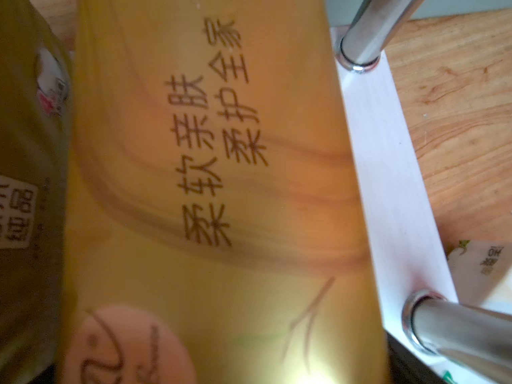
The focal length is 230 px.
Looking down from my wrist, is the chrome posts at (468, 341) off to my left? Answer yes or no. No
